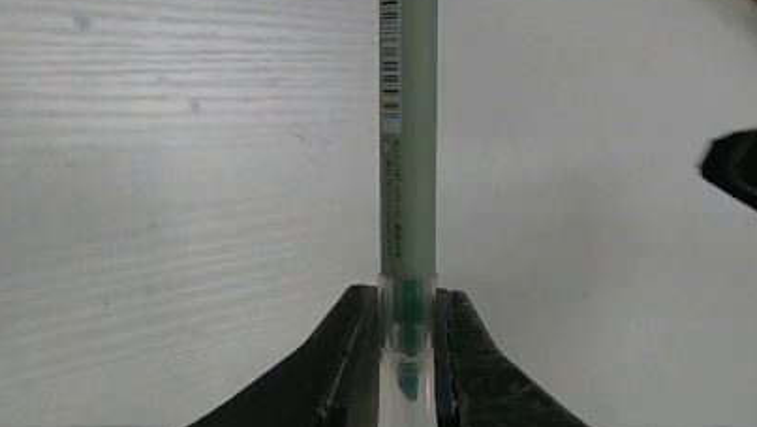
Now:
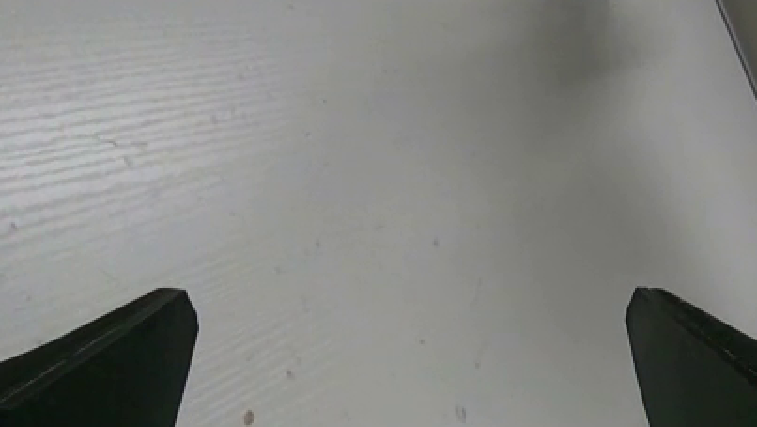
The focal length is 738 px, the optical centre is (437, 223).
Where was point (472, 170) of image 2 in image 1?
[637, 221]
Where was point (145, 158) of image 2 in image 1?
[329, 156]
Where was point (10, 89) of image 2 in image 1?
[220, 63]
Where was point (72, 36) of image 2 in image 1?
[287, 18]
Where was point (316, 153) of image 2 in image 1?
[491, 178]
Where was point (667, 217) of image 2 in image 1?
out of view
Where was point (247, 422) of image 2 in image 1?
out of view
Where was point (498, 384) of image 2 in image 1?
out of view
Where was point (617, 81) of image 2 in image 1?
out of view
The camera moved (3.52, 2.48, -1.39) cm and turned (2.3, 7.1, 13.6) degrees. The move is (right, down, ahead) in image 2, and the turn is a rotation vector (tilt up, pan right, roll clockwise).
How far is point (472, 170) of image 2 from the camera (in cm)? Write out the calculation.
Same point in image 1: (637, 221)
Lens distortion: small
With the camera's turn undone = (637, 221) rotated by (-2.3, -7.1, -13.6) degrees = (540, 215)
Parallax in x = 540 - 472 = 68 px
Pixels from centre = 540 - 437 = 103 px
Depth = (focal length * move right - pixels from centre * move ahead) / parallax = (738 * 3.52 - 103 * (-1.39)) / 68 = (2597.76 - (-143.17)) / 68 = 2740.93 / 68 = 40.3 cm
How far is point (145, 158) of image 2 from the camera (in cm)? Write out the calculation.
Same point in image 1: (329, 156)
Lens distortion: small
With the camera's turn undone = (329, 156) rotated by (-2.3, -7.1, -13.6) degrees = (225, 223)
Parallax in x = 225 - 145 = 80 px
Pixels from centre = 225 - 437 = -212 px
Depth = (focal length * move right - pixels from centre * move ahead) / parallax = (738 * 3.52 - (-212) * (-1.39)) / 80 = (2597.76 - 294.68) / 80 = 2303.08 / 80 = 28.8 cm
